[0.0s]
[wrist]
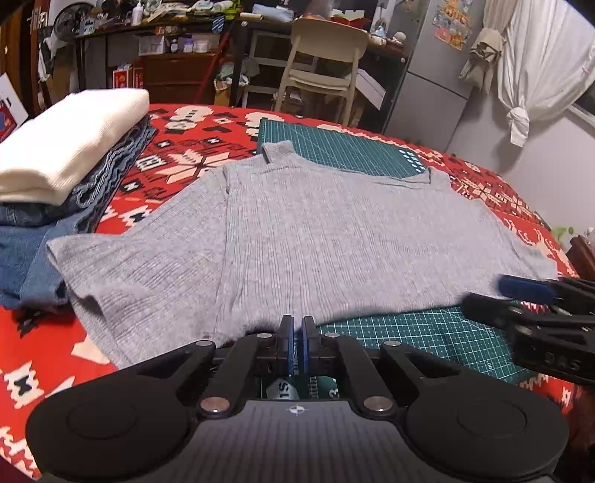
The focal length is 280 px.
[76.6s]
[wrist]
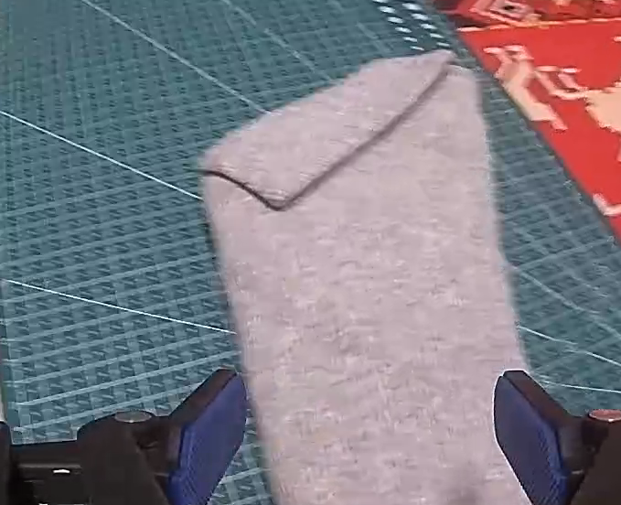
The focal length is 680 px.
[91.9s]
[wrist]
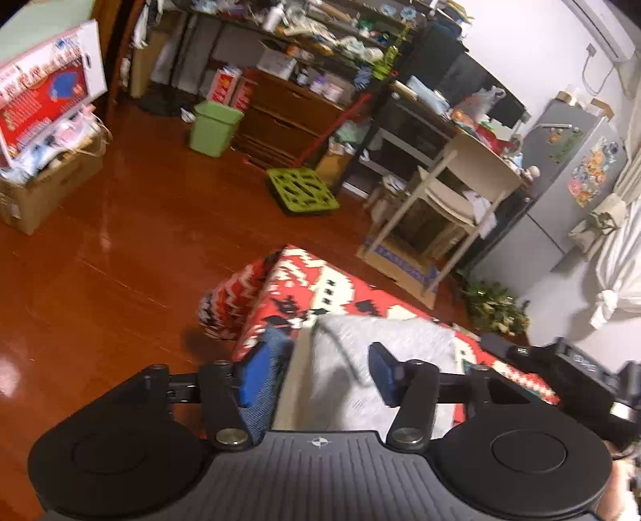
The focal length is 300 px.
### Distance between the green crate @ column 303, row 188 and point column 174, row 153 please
approx. 70.0 centimeters

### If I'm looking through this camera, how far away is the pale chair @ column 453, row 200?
approx. 128.9 centimeters

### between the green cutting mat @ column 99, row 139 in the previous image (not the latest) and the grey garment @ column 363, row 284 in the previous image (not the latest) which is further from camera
the green cutting mat

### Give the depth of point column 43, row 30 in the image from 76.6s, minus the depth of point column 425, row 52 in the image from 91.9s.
-65.7 centimeters

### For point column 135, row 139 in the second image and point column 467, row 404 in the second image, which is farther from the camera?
point column 135, row 139 in the second image

